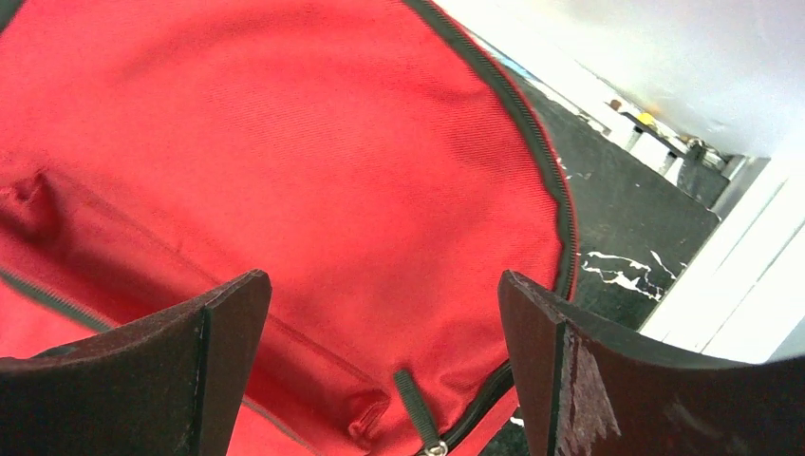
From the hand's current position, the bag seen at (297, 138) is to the left.
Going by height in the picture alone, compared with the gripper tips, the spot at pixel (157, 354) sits lower.
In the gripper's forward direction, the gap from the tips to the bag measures 3.2 in.
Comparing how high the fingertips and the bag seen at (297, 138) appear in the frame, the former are lower.
